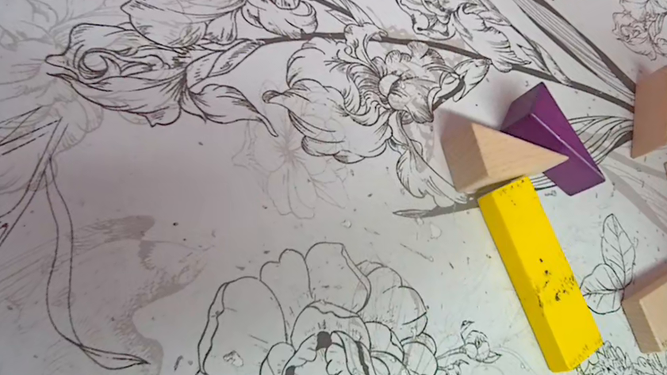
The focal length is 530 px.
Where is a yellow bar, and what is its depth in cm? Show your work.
Location: (516, 219)
Endpoints: (514, 287), (568, 264)
Span in the image = √((568 - 514)² + (287 - 264)²) = 59 px
Real span ≈ 3.2 cm
Distance from the camera = focal length · real span / span in the image = 530 · 3.2 / 59 = 28.7 cm
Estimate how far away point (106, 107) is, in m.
0.215
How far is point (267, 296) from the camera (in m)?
0.219
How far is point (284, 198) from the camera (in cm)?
23.7
